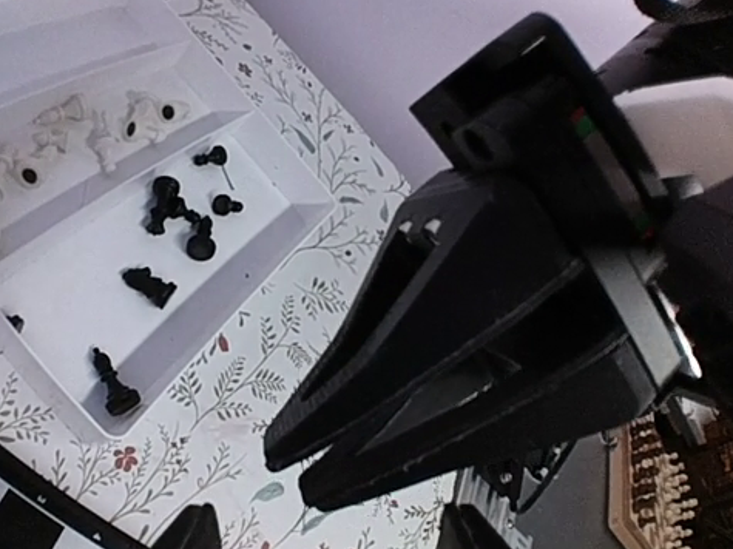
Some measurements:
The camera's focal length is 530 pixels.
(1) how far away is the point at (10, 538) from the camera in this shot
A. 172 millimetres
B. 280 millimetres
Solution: A
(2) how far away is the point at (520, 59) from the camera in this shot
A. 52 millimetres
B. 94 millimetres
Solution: B
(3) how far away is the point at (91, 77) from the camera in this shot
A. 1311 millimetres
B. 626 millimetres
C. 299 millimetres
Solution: C
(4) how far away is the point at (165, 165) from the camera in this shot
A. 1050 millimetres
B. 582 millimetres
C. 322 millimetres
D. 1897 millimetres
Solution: C
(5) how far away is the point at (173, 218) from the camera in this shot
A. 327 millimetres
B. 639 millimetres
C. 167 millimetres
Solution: A
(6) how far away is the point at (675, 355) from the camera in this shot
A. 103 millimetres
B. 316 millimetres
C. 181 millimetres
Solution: A
